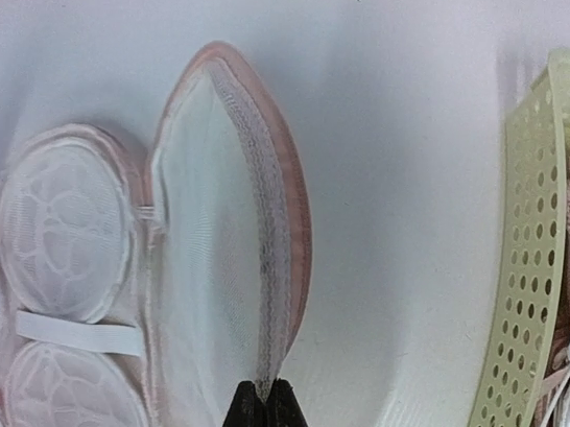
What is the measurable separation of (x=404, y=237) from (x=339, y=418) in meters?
0.132

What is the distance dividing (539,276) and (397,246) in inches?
3.71

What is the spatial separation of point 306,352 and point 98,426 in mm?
189

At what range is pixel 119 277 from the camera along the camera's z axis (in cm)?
22.9

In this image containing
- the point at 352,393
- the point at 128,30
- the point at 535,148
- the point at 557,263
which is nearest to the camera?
the point at 557,263

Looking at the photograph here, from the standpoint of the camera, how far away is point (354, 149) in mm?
236

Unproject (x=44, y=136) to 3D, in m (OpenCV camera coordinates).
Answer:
(-0.193, -0.063, 0.240)

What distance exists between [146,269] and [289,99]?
156 mm

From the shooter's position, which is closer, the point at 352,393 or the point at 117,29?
the point at 352,393

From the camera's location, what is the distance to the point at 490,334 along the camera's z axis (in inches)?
8.42

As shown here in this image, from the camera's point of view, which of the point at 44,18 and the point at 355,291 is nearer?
the point at 355,291

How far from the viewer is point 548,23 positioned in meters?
0.228

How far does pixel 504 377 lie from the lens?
0.581ft

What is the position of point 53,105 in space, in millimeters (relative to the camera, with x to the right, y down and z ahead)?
(-216, -102, 278)

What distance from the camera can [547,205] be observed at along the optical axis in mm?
160

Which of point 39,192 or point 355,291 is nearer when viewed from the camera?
point 355,291

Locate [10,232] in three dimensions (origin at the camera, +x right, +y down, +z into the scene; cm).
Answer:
(-23.7, 1.6, 24.7)

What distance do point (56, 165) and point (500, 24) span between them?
381mm

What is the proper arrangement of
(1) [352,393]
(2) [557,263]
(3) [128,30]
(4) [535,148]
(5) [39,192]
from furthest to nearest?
(3) [128,30], (5) [39,192], (1) [352,393], (4) [535,148], (2) [557,263]

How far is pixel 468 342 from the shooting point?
215mm

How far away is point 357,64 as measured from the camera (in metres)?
0.245

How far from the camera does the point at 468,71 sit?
234 millimetres

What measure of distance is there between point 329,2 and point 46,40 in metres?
0.291
